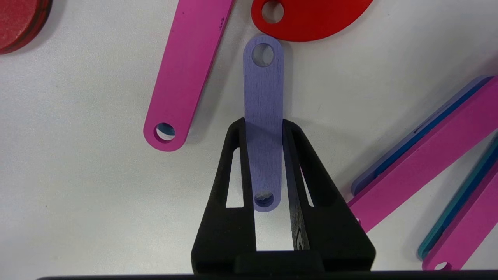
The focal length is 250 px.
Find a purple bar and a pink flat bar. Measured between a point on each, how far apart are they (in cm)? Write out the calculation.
Purple bar: at (263, 116), depth ~ 11.3 cm
Pink flat bar: at (186, 70), depth ~ 10.6 cm
Difference in the image plane ~ 3.8 cm
Depth difference = 11.3 - 10.6 = 0.7 cm
Distance = sqrt(difference in the image plane**2 + depth difference**2) = sqrt(3.8**2 + 0.7**2) = 3.9 cm
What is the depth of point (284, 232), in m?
0.146
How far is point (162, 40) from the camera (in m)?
0.112
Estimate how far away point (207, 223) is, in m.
0.073
